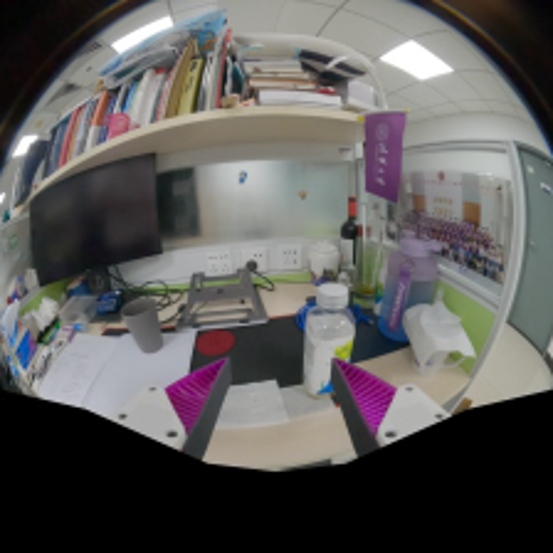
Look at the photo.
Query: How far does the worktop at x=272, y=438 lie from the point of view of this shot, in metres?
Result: 0.231 m.
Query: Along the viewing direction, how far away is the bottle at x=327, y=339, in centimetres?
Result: 23.7 cm.
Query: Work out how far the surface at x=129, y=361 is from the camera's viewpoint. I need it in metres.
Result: 0.349 m.
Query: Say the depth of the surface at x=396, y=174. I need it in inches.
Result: 13.4 in.
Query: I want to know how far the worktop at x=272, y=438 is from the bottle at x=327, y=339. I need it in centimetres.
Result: 16.1 cm.
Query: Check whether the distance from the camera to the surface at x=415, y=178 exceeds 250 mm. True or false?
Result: True.
